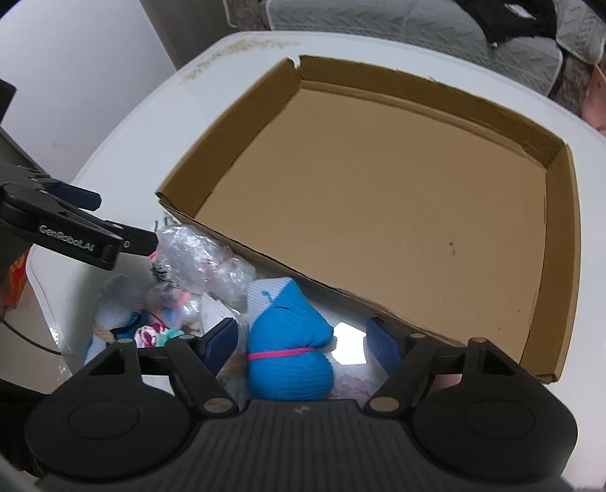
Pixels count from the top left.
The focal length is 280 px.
The camera sees the point at [520, 150] at a depth of 20.5 cm.
In camera coordinates, the point at [460, 333] has a depth of 16.3 cm.
The camera's distance to the point at [516, 372] comes out to 6.0 cm.
From where the picture was taken, the point at [266, 175] is about 24.6 cm away.
The estimated distance from the point at [217, 483] to the point at [523, 130] is 31.9 cm.
The point at [520, 150] and the point at [460, 333] sit about 19.5 cm from each other.
Seen from the camera, the point at [523, 130] lies at a depth of 19.3 cm.
The distance between the lens and the point at [217, 483] is 3.4 cm.
